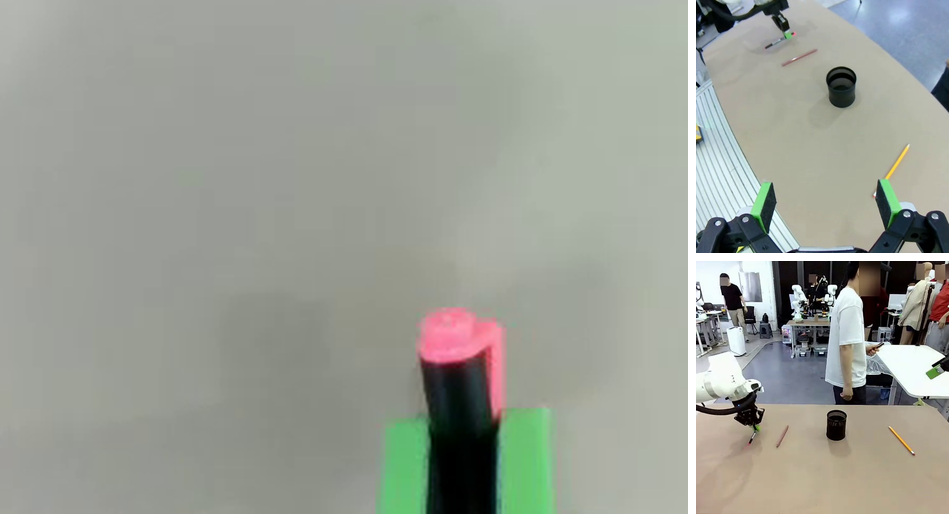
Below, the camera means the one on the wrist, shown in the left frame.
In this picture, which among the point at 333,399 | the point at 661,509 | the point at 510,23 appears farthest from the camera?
the point at 661,509

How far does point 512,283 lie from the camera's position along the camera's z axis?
172 millimetres

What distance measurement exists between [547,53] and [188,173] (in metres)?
0.07

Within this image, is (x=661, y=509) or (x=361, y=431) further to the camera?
(x=661, y=509)

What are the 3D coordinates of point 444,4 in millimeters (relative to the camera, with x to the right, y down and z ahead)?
(17, -43, 152)

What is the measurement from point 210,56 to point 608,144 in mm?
75

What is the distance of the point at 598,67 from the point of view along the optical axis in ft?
0.52

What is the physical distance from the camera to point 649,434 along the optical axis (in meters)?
0.19

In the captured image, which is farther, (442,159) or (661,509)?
(661,509)

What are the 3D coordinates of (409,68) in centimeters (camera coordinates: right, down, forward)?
(1.1, -3.2, 15.5)

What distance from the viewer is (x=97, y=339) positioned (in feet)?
0.54

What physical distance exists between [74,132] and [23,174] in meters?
0.01

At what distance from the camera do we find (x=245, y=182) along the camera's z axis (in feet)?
0.52

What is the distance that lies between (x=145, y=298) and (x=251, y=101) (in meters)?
0.04

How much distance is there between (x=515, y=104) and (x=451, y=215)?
0.02 metres

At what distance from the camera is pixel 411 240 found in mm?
166

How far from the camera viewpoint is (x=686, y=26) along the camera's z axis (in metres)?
0.16

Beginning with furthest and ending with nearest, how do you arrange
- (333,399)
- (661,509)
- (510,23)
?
(661,509), (333,399), (510,23)

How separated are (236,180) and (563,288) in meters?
0.07

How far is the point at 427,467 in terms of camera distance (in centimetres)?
13.6

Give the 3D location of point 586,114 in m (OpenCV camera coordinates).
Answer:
(0.044, -0.026, 0.163)

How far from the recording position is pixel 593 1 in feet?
0.51
